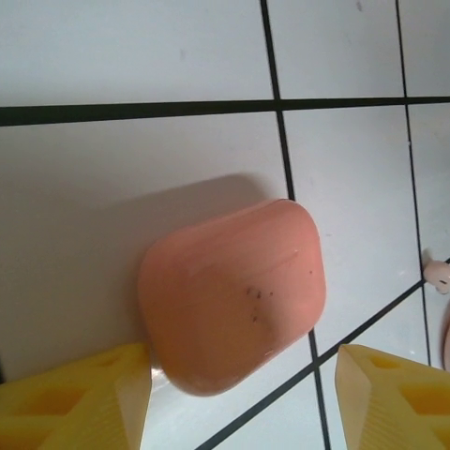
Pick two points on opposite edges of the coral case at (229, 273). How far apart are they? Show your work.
Physical size ≈ 4.1 cm
Opposite edges: (212, 220), (259, 367)
Size in the image = √((259 − 212)² + (367 − 220)²) = 154 px
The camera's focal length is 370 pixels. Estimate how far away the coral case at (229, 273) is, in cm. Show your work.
Depth = focal length × physical size / size in the image = 370 × 4.1 / 154 = 9.9 cm
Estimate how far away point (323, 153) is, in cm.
14.8
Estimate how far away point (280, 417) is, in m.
0.134
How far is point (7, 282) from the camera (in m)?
0.078
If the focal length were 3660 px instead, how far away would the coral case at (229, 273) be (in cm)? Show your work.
Depth = focal length × physical size / size in the image = 3660 × 4.1 / 154 = 97.4 cm
